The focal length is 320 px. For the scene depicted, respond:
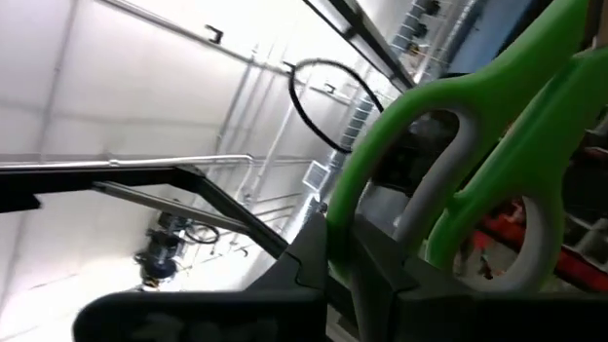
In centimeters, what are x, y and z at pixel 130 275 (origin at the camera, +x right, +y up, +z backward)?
(-153.4, -92.1, -274.9)

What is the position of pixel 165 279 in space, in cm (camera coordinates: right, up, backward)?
(-121.5, -94.8, -273.3)

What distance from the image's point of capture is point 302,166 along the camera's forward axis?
4284 millimetres

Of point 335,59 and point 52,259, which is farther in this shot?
point 335,59

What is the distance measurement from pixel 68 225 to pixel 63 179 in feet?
6.414

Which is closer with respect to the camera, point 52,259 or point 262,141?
point 52,259

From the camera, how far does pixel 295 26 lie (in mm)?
2823

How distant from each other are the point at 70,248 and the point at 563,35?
2.743m

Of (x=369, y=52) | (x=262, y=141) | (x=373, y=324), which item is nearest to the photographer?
(x=373, y=324)

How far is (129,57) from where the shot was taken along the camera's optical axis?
6.066 ft

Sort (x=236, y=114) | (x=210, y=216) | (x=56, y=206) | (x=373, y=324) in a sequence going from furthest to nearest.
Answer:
(x=236, y=114) → (x=56, y=206) → (x=210, y=216) → (x=373, y=324)

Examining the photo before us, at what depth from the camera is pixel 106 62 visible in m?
1.764

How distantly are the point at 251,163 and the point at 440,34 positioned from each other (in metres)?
3.120

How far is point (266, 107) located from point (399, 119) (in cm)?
311.1

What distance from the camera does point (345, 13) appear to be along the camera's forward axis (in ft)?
6.008

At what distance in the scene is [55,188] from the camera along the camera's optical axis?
527 millimetres

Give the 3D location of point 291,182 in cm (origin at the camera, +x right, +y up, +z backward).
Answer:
(-16.4, -16.1, -430.9)

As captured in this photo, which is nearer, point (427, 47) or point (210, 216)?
point (210, 216)

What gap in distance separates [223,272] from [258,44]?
101.49 inches

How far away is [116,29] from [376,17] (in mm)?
2633

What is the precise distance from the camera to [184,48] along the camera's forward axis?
209.8 cm

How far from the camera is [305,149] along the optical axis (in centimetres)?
410.9

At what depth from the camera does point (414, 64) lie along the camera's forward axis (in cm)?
439.2
